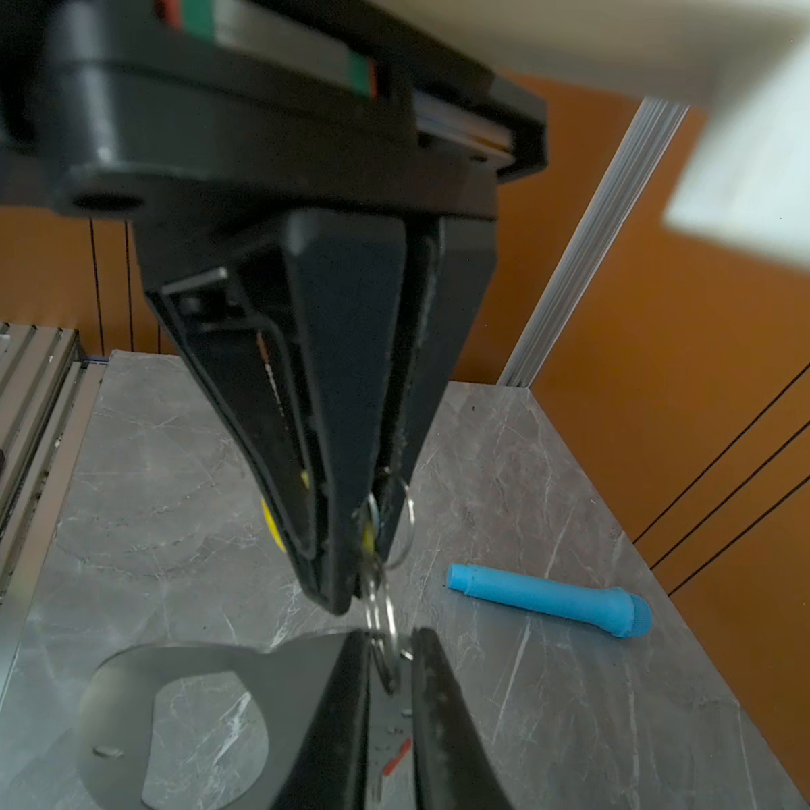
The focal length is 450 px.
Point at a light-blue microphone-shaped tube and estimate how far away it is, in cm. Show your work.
Location: (609, 609)
Edge pixels: (450, 565), (651, 621)
Apparent size = √((651 - 450)² + (621 - 565)²) = 209 px
Real size ≈ 23.1 cm
Depth = focal length · real size / apparent size = 450 · 23.1 / 209 = 49.7 cm
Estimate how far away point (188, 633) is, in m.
0.395
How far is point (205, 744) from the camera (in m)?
0.343
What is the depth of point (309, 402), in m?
0.081
